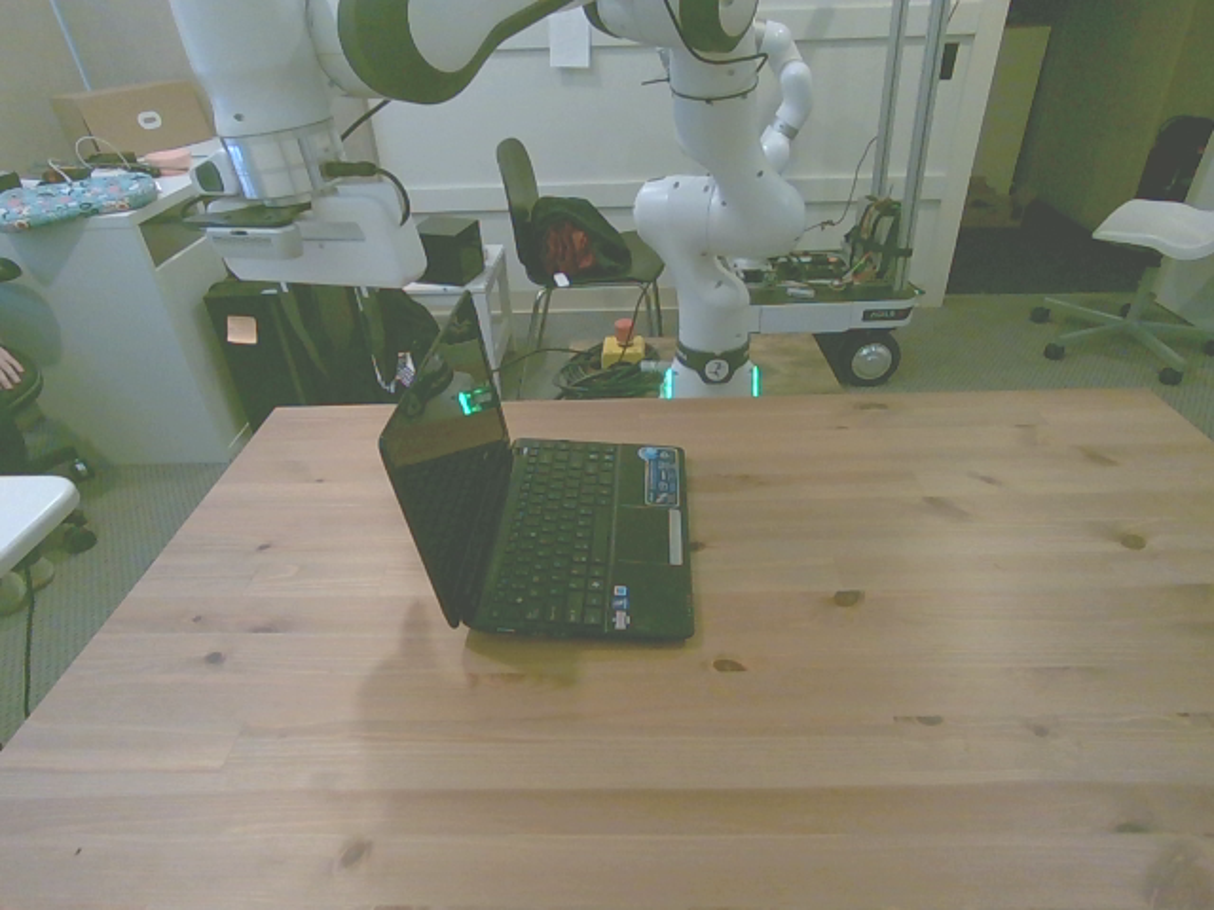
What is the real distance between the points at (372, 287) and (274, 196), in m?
0.10
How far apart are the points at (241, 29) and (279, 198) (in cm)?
11.7
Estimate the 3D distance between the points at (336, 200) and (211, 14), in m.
0.14
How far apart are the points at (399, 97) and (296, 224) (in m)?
0.14
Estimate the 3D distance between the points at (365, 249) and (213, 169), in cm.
13.5
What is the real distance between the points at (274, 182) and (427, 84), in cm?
14.1
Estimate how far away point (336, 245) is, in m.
0.60
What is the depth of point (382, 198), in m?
0.57
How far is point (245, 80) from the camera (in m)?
0.53
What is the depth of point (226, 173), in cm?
58.0
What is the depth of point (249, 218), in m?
0.63
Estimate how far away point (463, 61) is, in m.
0.55
